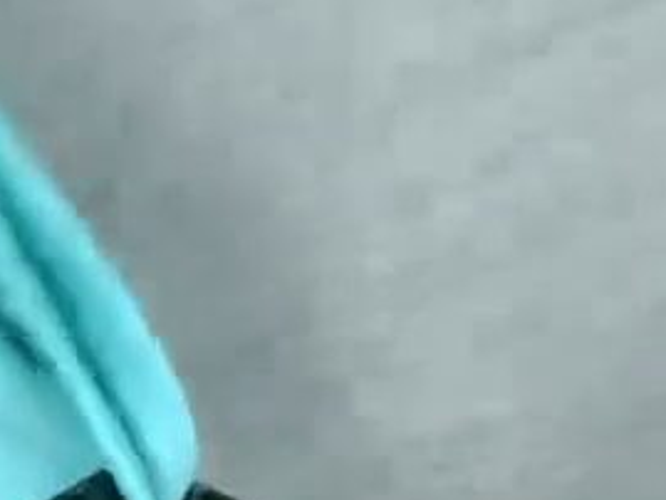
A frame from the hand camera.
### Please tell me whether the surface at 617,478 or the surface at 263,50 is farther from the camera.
the surface at 617,478

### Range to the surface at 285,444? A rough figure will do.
18 centimeters

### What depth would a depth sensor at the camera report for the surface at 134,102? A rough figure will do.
16 centimeters

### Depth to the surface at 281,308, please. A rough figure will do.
17 centimeters

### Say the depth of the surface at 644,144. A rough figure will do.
18 centimeters

